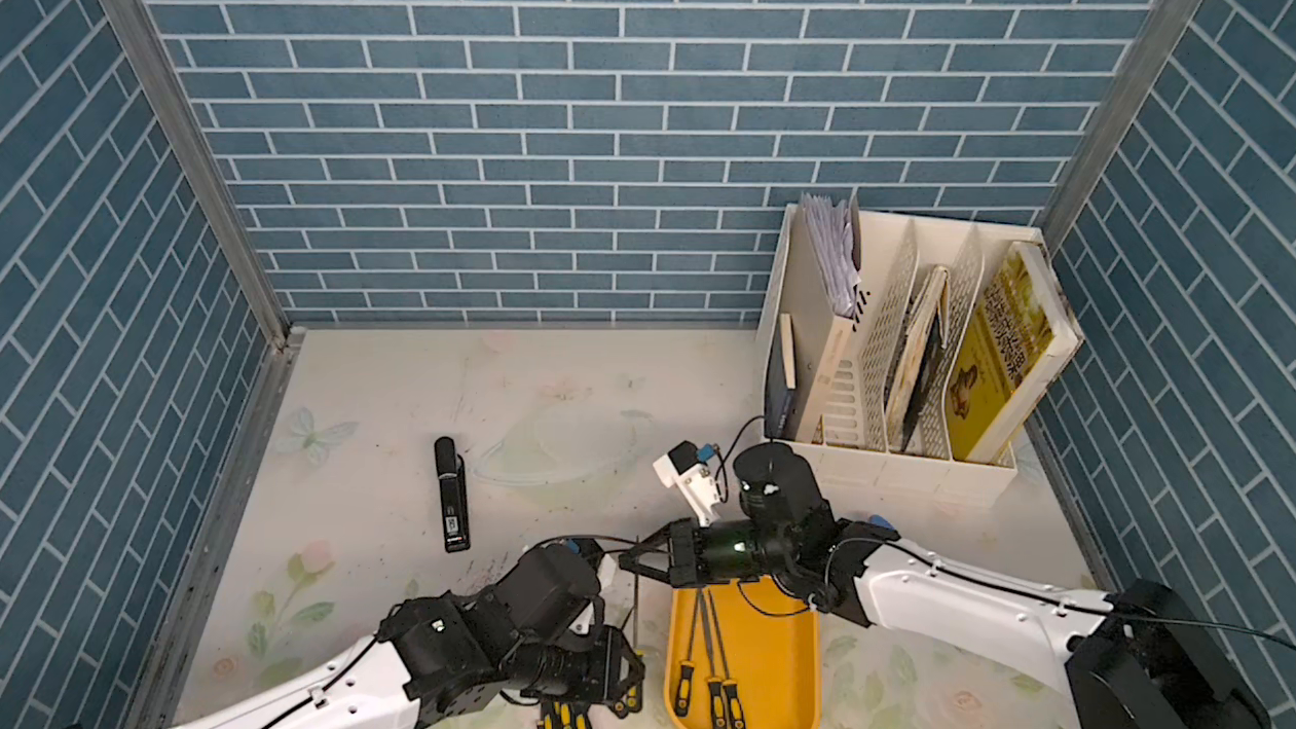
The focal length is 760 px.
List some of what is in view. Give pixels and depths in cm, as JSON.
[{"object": "yellow cover book", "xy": [1026, 339], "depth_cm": 90.1}, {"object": "purple striped papers", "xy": [832, 223], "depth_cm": 93.6}, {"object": "old black cover book", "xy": [911, 394], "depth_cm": 103.9}]
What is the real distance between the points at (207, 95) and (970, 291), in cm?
100.3
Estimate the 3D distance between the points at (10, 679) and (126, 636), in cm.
18.6
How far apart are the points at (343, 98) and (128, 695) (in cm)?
77.4
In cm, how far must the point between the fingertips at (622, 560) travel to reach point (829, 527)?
22.7
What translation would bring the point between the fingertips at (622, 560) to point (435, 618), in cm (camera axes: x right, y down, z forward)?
-14.3, -1.2, -24.6
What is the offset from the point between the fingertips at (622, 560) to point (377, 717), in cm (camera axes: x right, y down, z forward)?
-16.6, 3.5, -30.8
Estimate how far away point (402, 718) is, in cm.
51.3
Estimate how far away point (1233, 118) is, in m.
0.811
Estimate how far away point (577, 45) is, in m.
0.916
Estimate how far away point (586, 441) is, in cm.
109.5
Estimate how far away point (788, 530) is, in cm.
67.1
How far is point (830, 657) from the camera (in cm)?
89.6
